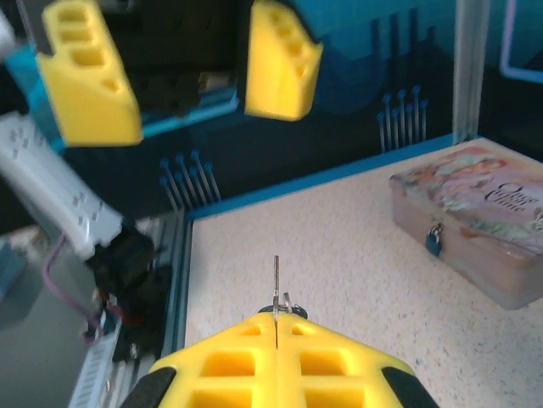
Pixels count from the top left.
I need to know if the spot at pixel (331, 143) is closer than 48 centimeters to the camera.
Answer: no
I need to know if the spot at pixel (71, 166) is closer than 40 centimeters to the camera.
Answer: no
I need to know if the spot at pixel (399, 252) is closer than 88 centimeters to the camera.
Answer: yes
